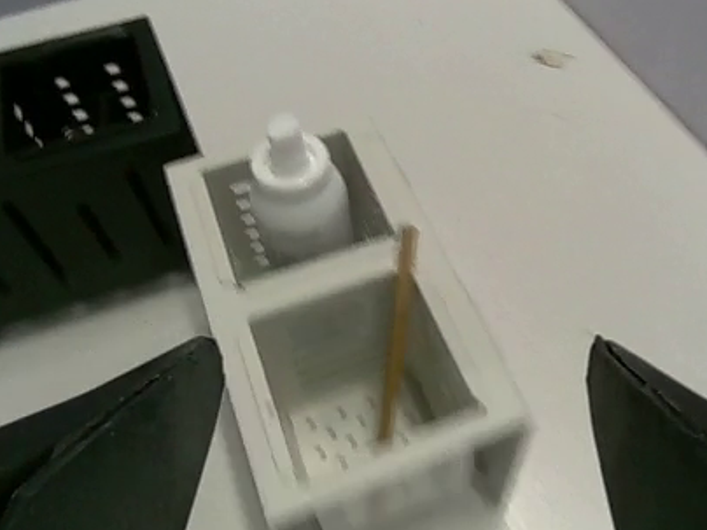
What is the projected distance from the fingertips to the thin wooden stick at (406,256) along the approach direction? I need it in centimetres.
11.6 centimetres.

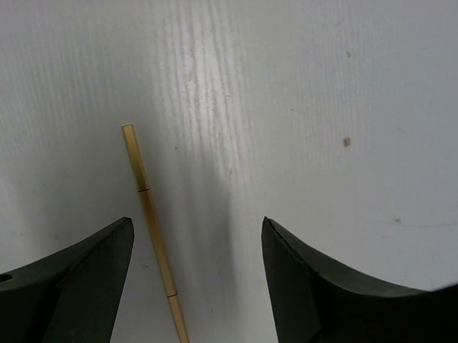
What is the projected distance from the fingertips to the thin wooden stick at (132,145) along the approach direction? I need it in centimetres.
5.7 centimetres.

